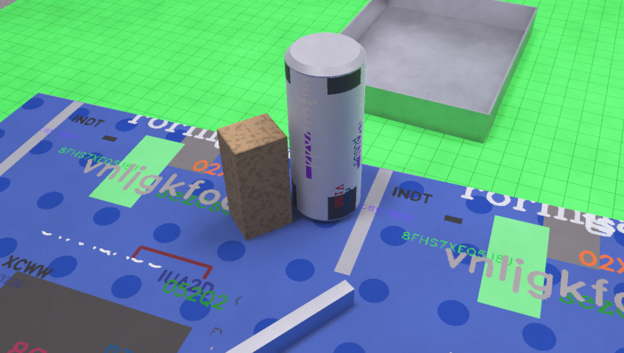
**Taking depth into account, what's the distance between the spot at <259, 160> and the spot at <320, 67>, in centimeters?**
~7.7 cm

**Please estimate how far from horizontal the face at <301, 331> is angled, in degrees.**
~90 deg

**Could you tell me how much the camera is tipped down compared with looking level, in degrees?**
~41 deg

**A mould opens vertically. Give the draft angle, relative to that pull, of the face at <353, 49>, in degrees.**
~90 deg

